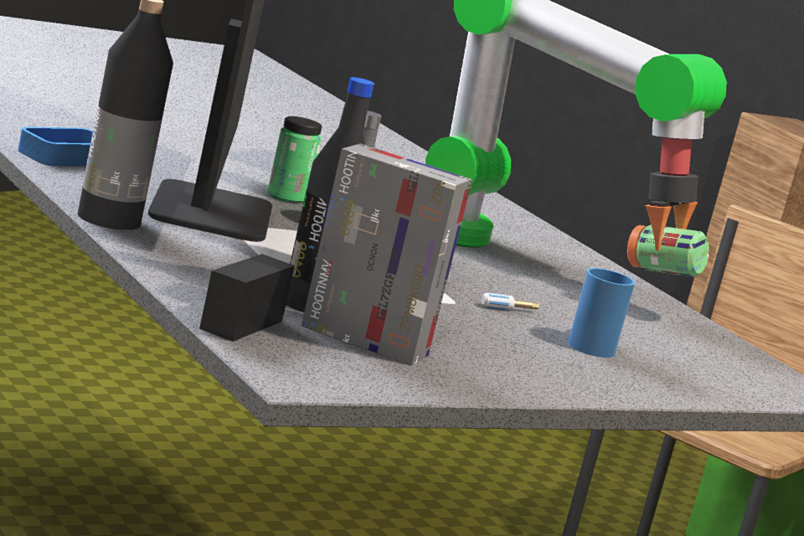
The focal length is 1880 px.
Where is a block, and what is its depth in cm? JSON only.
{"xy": [246, 296], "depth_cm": 221.6}
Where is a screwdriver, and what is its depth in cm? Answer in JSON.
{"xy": [505, 302], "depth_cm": 260.2}
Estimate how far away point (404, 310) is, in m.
2.279
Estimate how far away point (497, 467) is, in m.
4.706
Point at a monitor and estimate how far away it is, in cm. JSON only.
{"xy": [225, 204], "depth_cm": 276.7}
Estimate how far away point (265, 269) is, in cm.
227.2
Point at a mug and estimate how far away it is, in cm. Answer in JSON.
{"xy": [600, 312], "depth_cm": 248.8}
